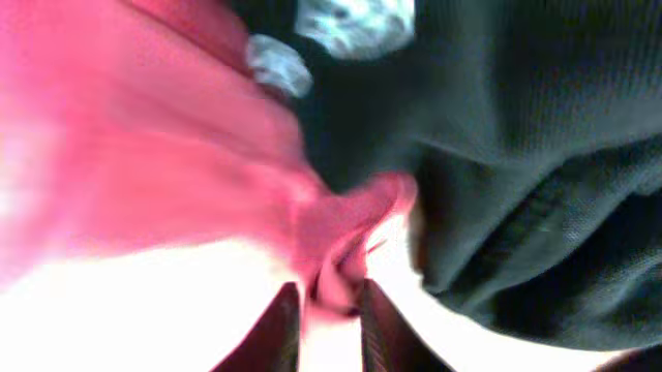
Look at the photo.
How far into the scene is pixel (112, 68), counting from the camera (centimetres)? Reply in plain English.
Pixel (112, 68) is at a depth of 7.8 cm.

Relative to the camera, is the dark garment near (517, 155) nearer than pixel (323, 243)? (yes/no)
Yes

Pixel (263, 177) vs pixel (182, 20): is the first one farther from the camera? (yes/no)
Yes

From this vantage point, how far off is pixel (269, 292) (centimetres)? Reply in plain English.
The camera sees pixel (269, 292) at a depth of 11.8 cm.

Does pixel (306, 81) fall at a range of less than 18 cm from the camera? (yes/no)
Yes

